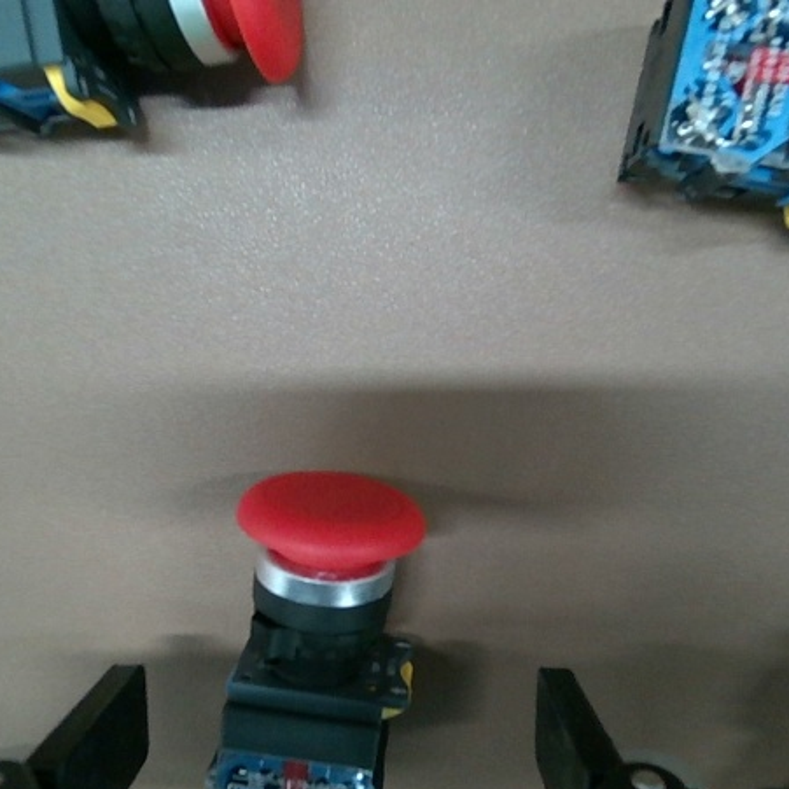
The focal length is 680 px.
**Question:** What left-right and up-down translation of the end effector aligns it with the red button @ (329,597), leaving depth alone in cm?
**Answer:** left 0.0 cm; up 3.2 cm

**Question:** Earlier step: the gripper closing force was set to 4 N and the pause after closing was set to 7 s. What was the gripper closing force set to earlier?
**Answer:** The closing force was set to 4 N.

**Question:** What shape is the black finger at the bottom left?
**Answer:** It is a blocky, angular shape with straight edges.

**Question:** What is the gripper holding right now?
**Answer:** Nothing, it's open.

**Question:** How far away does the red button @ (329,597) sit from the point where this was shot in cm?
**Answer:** around 13.3 cm

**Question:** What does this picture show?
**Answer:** Push-button switch assemblies with black and blue bodies lie on a plain grey-brown surface, with the dark fingers of a gripper at the bottom edge.

